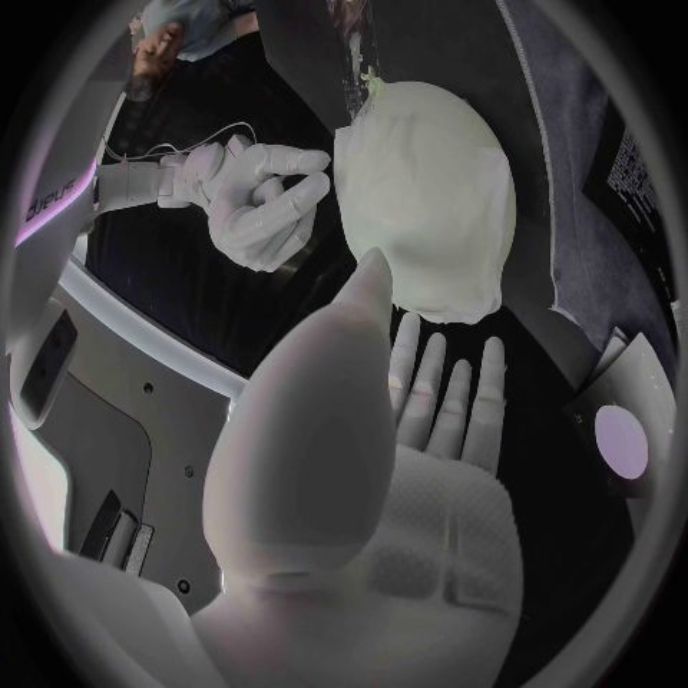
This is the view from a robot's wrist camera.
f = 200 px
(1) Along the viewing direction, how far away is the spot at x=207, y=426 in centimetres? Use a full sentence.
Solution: The distance between the lens and the spot at x=207, y=426 is 103.5 cm.
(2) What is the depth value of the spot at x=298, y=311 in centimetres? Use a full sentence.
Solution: Relative to the camera, the spot at x=298, y=311 sits at a depth of 132.8 cm.
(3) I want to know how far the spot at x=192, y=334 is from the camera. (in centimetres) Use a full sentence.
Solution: The camera depth at the spot at x=192, y=334 is 110.8 cm.
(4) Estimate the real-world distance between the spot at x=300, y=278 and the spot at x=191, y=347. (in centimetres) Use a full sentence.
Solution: Between the spot at x=300, y=278 and the spot at x=191, y=347, the distance is 88.0 cm.
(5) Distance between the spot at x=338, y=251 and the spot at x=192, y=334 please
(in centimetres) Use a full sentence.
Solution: distance from the spot at x=338, y=251 to the spot at x=192, y=334 is roughly 111.3 cm
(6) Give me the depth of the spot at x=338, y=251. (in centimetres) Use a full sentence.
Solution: From the viewpoint of this photo, the spot at x=338, y=251 is 115.1 cm away.
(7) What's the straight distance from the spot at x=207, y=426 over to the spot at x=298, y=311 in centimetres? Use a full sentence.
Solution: As the crow flies, the spot at x=207, y=426 to the spot at x=298, y=311 is 89.5 cm.
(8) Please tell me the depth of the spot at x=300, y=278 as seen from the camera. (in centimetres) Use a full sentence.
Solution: The camera is separated from the spot at x=300, y=278 by 123.3 cm.
